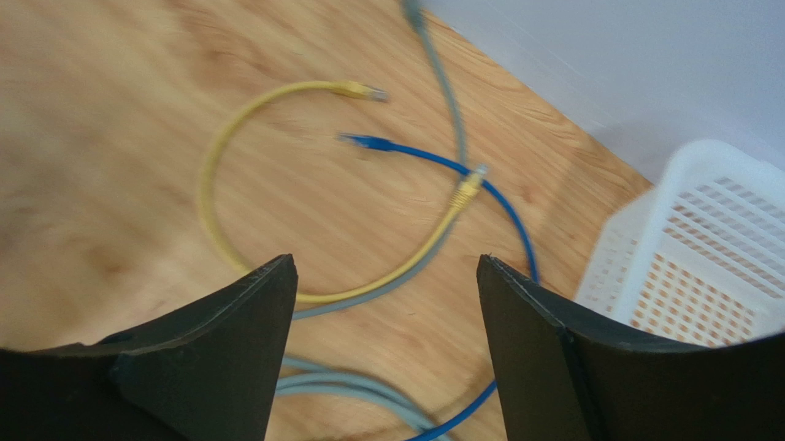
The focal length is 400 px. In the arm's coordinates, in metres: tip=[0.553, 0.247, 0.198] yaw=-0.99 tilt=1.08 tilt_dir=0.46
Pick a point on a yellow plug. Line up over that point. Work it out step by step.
Yellow plug: pixel (352, 89)
Going straight down, the gripper lands at: (342, 280)
Gap right in the picture: about 0.004 m
Gap up in the picture: about 0.158 m
Picture right, in the arm's axes = (cos(yaw), sin(yaw)) = (cos(-0.99), sin(-0.99)) = (0.549, -0.836)
Picture up, in the arm's axes = (-sin(yaw), cos(yaw)) = (0.836, 0.549)
Move = gap right * picture right + gap up * picture up = 0.004 * (0.549, -0.836) + 0.158 * (0.836, 0.549) = (0.134, 0.083) m
New position = tip + move = (0.553, 0.247) + (0.134, 0.083) = (0.687, 0.330) m
Distance to move = sqrt(0.134^2 + 0.083^2) = 0.158 m
Already lined up (within 0.02 m)? 0.158 >= 0.02, so no
